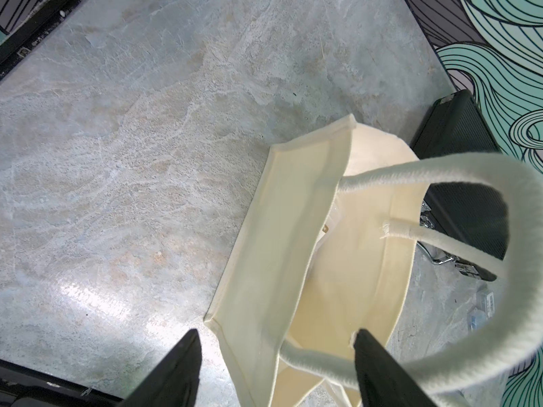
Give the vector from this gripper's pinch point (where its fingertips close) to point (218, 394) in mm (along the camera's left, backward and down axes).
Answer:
(72, -203, 183)

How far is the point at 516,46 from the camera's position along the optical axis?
1.384 ft

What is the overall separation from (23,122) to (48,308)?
0.572 ft

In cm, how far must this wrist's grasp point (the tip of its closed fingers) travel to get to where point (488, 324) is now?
7.5

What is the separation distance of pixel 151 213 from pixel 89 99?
12.8cm

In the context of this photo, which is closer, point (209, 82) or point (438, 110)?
point (209, 82)

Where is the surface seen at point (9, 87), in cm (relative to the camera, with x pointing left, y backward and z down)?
(24.9, -22.6, -10.4)

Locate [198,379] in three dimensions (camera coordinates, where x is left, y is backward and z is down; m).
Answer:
(0.029, -0.092, 0.067)

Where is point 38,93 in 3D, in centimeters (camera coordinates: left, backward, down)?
(23.0, -23.4, -10.2)

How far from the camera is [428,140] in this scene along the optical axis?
15.75 inches

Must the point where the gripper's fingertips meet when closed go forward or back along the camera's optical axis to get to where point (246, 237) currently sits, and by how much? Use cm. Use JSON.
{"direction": "forward", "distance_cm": 20.3}

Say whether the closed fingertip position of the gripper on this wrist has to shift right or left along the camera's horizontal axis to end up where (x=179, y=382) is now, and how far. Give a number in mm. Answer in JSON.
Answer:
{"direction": "left", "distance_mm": 33}

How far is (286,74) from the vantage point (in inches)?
13.26

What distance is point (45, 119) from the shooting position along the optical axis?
23.5 centimetres

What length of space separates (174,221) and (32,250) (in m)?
0.130

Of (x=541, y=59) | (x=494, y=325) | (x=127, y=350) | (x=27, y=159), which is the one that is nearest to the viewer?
(x=494, y=325)

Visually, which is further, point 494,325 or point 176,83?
point 176,83

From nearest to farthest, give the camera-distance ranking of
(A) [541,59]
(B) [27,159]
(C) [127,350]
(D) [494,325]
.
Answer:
(D) [494,325] → (B) [27,159] → (C) [127,350] → (A) [541,59]

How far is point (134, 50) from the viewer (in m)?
0.264

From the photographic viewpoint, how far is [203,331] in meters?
0.292

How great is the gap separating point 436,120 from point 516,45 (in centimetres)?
20.5

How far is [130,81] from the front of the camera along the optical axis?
263 mm

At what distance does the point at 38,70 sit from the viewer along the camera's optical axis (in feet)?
0.767

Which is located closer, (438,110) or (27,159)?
(27,159)

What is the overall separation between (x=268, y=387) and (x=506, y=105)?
0.716m

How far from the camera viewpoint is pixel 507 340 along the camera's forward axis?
69 mm

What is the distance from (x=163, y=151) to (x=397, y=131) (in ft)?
1.305
